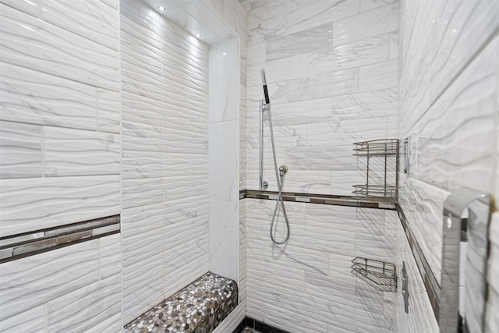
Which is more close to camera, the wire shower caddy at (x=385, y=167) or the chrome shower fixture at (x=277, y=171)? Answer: the wire shower caddy
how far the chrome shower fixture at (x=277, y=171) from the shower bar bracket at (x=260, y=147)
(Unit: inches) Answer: about 9.4 inches
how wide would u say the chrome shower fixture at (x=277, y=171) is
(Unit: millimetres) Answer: about 205 millimetres
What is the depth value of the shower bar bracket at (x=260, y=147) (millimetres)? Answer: about 2028 millimetres
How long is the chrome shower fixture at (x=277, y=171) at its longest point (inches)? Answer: about 52.5 inches
